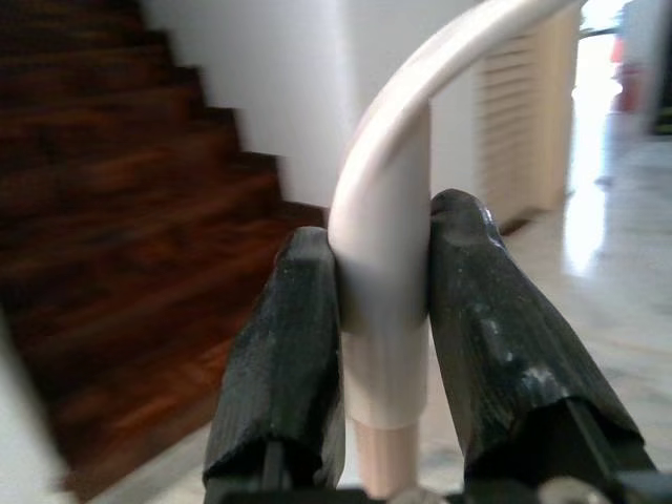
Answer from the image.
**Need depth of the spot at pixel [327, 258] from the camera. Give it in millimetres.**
78 millimetres

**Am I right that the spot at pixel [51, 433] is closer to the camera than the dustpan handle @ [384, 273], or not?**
no

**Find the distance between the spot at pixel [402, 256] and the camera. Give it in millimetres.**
79 millimetres

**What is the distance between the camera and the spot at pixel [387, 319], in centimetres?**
8.6 centimetres

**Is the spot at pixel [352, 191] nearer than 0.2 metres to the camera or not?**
yes

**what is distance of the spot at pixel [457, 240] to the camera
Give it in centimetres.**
7.5 centimetres

